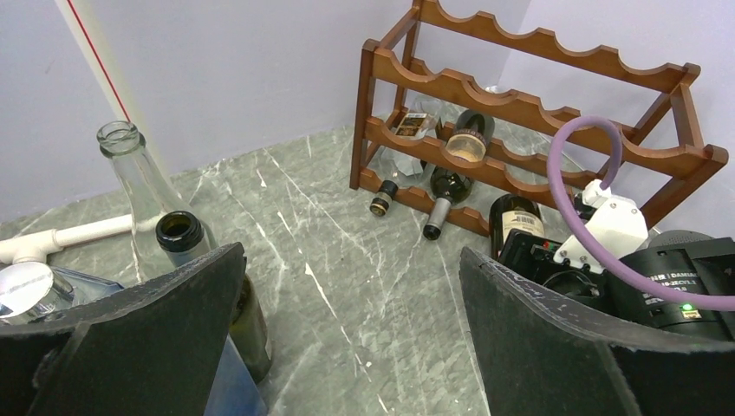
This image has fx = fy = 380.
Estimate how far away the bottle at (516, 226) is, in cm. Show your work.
Real size ≈ 6.8 cm
Edge pixels: (492, 227), (543, 226)
Apparent size = √((543 − 492)² + (227 − 226)²) = 51 px
Distance from the camera = focal length × real size / apparent size = 380 × 6.8 / 51 = 50.7 cm
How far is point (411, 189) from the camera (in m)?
0.640
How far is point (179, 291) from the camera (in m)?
0.098
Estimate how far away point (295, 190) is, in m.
0.667
